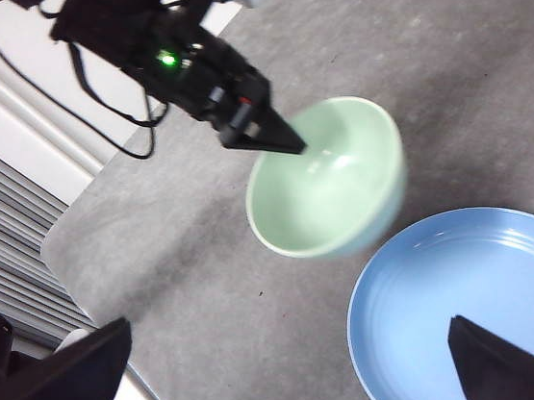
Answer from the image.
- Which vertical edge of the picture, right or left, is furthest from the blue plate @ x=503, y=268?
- left
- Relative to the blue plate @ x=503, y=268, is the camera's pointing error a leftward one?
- yes
